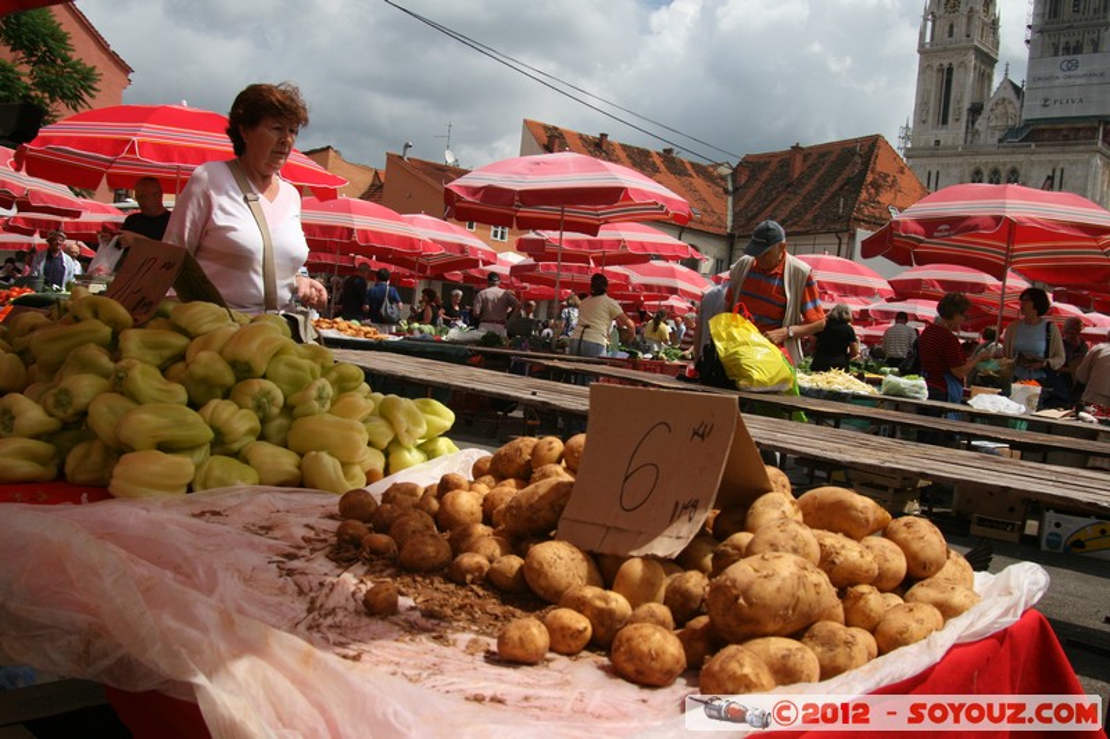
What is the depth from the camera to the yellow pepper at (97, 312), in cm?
269.1
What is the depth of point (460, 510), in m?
2.104
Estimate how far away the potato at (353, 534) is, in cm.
195.4
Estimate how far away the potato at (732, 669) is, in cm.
135.4
